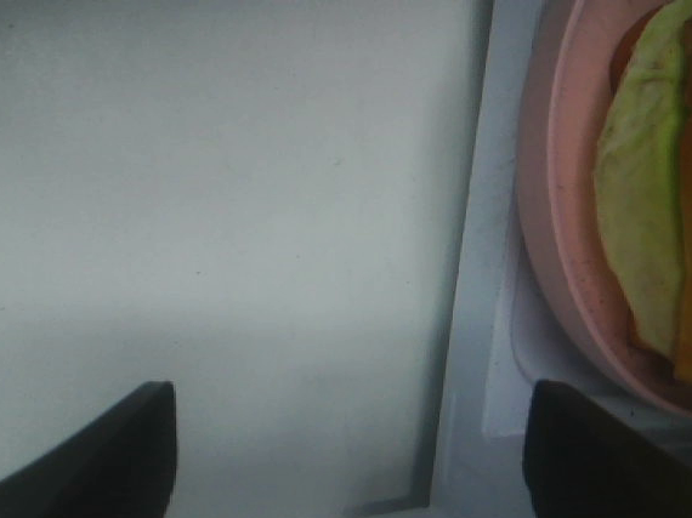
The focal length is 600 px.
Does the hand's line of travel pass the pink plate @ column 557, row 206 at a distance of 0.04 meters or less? no
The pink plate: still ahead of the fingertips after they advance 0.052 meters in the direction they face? yes
